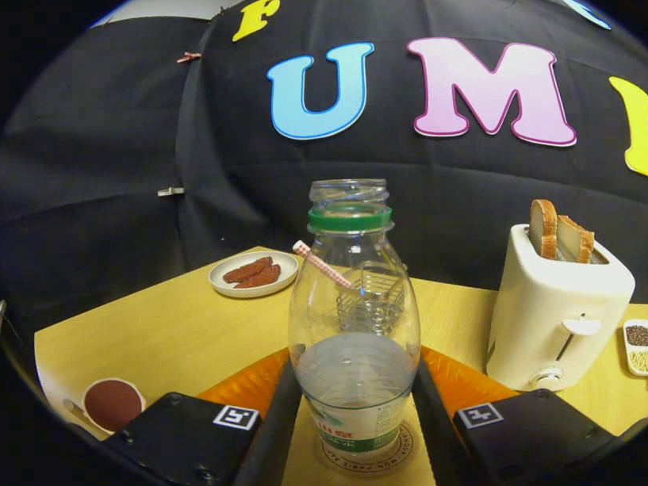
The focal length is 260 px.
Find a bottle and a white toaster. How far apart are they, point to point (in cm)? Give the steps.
Bottle: pixel (353, 326), depth ≈ 9.0 cm
White toaster: pixel (564, 298), depth ≈ 14.7 cm
Difference in the image plane ≈ 15.9 cm
Depth difference = 14.7 - 9.0 = 5.7 cm
Distance = √(difference in the image plane² + depth difference²) = √(15.9² + 5.7²) = 16.9 cm
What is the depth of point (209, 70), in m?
0.714
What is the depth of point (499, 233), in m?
0.470
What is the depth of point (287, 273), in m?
0.545
